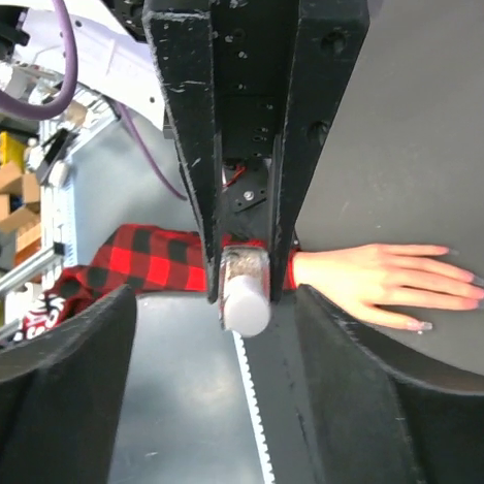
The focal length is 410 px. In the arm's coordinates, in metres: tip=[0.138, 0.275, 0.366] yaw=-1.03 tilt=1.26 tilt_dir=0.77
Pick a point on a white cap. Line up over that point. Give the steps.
White cap: at (248, 313)
Where the gripper would land: (224, 296)
Gap right in the picture ≈ 0.012 m
Gap up in the picture ≈ -0.007 m
Picture right, in the arm's axes = (cos(yaw), sin(yaw)) = (cos(-1.03), sin(-1.03)) = (0.515, -0.857)
Picture up, in the arm's axes = (-sin(yaw), cos(yaw)) = (0.857, 0.515)
Move = gap right × picture right + gap up × picture up = 0.012 × (0.515, -0.857) + (-0.007) × (0.857, 0.515) = (0.000, -0.014) m
Target = tip + move = (0.138, 0.275) + (0.000, -0.014) = (0.138, 0.261) m
Distance to move = √(0.000² + (-0.014)²) = 0.014 m
Already lined up (within 0.02 m)? 0.014 < 0.02, so yes
